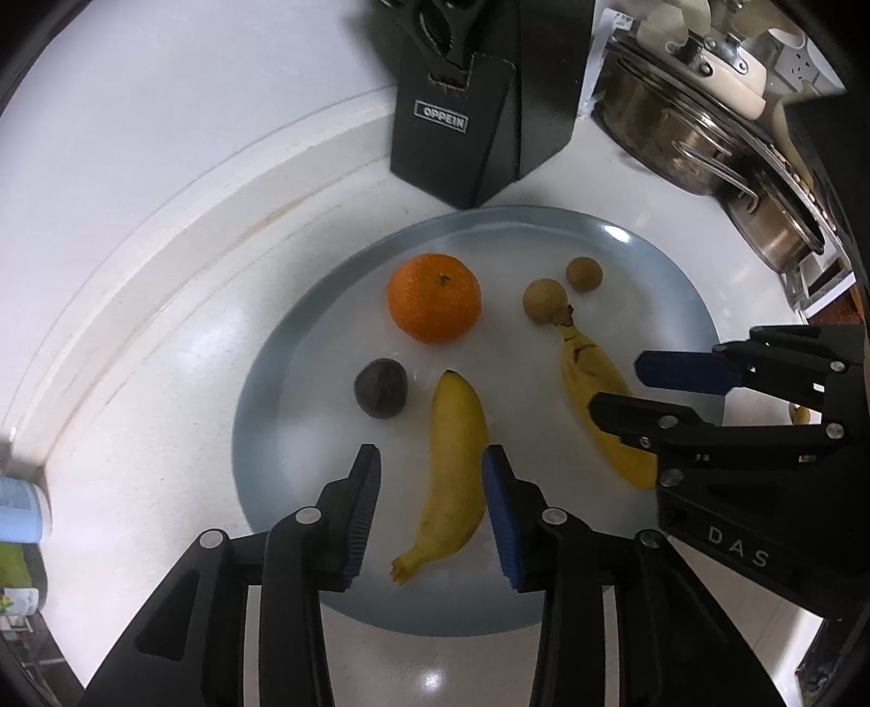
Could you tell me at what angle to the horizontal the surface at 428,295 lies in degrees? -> around 26 deg
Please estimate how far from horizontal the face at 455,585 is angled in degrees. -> around 20 deg
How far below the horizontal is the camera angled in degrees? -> around 67 deg
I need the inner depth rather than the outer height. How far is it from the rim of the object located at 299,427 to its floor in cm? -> around 2 cm
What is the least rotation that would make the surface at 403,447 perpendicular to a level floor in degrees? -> around 89 deg
